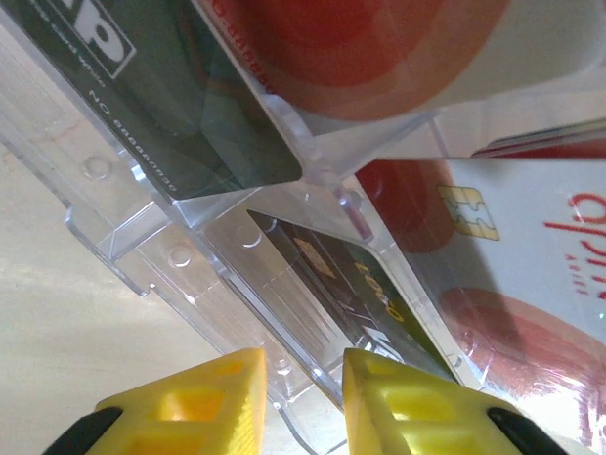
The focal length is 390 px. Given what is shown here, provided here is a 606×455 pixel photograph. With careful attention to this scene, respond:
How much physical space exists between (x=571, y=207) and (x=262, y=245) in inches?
3.74

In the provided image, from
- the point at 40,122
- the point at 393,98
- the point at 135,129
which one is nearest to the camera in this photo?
the point at 393,98

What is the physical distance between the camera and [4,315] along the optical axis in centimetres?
11.8

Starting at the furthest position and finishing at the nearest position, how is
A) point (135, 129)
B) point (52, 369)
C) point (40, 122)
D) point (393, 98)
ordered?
point (52, 369)
point (40, 122)
point (135, 129)
point (393, 98)

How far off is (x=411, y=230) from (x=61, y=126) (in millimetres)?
98

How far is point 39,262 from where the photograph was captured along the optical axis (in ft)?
0.38

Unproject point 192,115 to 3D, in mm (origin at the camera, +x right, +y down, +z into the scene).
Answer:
(-18, -18, 62)

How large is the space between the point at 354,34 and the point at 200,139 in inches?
1.22

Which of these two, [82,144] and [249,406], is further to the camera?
[82,144]

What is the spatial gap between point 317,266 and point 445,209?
34 millimetres

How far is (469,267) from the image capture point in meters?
0.07

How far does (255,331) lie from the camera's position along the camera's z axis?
0.473 ft

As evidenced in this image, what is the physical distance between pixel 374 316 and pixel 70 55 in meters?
0.08

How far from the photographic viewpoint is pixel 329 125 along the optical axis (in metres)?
0.06

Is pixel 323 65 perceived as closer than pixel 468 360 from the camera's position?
Yes

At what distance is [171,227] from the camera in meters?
0.12

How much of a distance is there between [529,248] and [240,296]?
0.10m

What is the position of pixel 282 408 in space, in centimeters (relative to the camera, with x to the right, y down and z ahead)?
(-0.8, 7.6, 16.0)

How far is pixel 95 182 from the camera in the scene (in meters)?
0.11

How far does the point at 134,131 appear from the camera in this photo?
0.257 ft

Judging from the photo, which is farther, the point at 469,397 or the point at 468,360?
the point at 468,360

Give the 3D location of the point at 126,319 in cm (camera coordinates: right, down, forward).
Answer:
(-6.0, 3.1, 12.9)

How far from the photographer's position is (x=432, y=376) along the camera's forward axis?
0.246 feet
